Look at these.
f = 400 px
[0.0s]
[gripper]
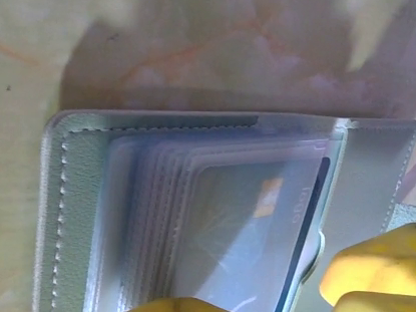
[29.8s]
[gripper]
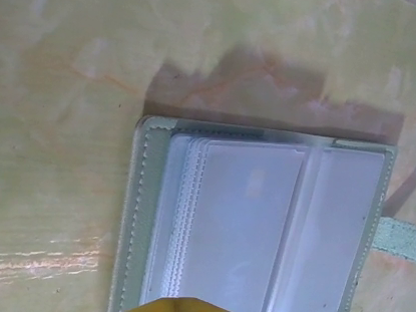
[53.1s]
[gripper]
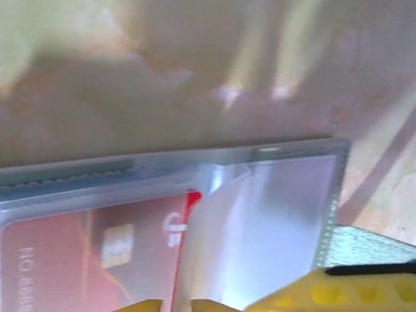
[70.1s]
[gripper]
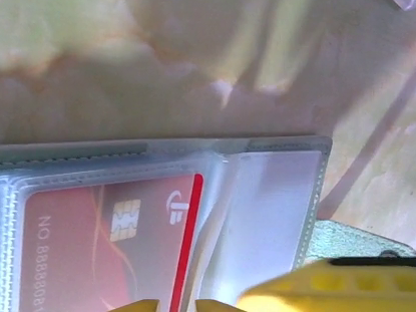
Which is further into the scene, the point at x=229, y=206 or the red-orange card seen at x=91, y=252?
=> Farther: the point at x=229, y=206
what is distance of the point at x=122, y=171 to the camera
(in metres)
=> It's 0.095m away.
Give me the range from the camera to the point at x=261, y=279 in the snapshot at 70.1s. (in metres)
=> Estimated at 0.163m.
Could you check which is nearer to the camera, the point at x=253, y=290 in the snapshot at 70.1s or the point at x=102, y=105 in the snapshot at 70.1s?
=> Pretty sure it's the point at x=102, y=105 in the snapshot at 70.1s.
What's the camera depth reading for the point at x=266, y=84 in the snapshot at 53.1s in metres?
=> I'd say 0.129m.
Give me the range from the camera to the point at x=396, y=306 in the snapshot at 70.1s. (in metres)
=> It's 0.113m away.
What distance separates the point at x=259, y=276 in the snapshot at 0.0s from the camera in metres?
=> It's roughly 0.115m from the lens.
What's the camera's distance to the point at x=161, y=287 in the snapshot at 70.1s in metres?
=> It's roughly 0.118m from the lens.
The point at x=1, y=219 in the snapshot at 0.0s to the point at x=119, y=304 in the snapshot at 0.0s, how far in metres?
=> 0.033m
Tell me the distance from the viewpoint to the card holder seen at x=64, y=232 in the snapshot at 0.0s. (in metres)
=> Somewhere near 0.080m.
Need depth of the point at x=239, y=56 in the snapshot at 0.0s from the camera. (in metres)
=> Estimated at 0.101m.
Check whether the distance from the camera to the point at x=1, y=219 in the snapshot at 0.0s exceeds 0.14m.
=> no
